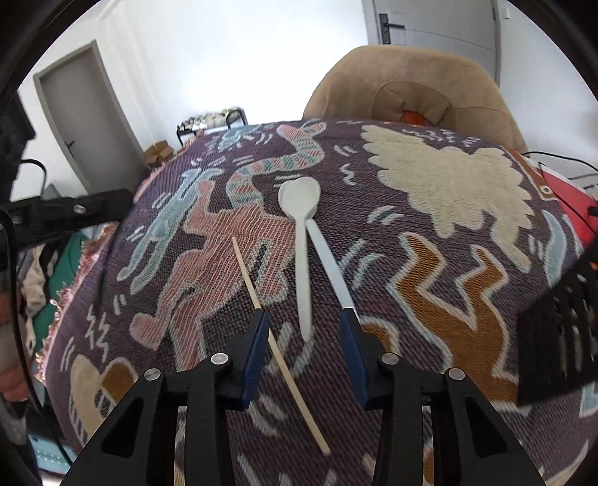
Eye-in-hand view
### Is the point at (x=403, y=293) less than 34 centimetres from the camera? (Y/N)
Y

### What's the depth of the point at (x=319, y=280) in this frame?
Somewhere near 17.2 centimetres.

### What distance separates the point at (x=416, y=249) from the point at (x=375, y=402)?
The distance is about 14.1 centimetres.

